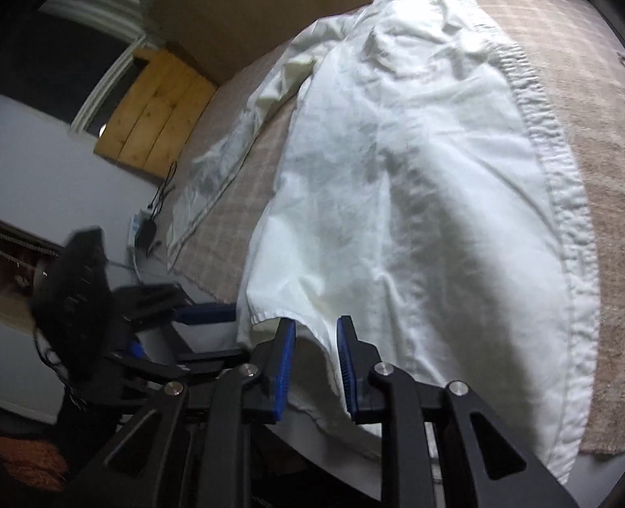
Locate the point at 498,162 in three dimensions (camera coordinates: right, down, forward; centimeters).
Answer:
(11.2, -5.6, 11.2)

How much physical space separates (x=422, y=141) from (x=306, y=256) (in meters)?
0.110

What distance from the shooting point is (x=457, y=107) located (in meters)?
0.137

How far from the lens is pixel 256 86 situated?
407mm

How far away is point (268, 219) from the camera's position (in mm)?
190

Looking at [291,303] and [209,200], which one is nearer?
[291,303]

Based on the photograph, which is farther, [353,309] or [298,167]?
[298,167]

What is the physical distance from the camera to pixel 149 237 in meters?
0.506

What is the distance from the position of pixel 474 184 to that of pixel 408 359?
10.3 centimetres

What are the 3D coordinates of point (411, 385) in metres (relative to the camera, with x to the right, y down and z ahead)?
(0.030, 0.039, 0.063)

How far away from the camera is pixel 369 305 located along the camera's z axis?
0.444 feet

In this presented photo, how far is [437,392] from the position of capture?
62mm

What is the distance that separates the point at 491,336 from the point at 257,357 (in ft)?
0.345

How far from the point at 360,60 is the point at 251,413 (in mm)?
301

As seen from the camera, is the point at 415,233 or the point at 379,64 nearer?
the point at 415,233

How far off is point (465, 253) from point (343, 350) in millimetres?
76

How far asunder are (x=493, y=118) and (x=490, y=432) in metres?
0.178

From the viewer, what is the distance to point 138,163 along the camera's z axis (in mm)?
545

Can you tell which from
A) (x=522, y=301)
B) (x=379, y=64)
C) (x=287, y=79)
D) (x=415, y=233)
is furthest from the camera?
(x=287, y=79)

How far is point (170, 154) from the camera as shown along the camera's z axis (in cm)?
60.2

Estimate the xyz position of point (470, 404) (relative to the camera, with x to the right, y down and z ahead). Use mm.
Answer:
(45, 43, 50)

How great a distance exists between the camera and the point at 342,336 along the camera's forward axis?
96 mm

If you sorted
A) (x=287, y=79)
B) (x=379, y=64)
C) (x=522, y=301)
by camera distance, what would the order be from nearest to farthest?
(x=522, y=301)
(x=379, y=64)
(x=287, y=79)
